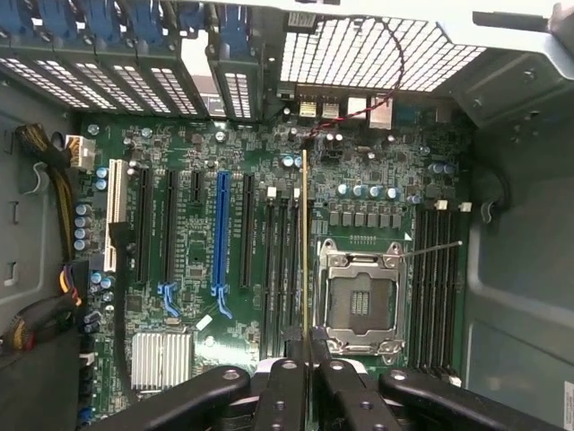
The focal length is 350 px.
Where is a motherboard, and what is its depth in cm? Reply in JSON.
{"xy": [206, 193], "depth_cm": 28.7}
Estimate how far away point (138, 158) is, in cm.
28.3
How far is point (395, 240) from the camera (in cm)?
29.7
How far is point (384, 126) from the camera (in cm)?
26.6
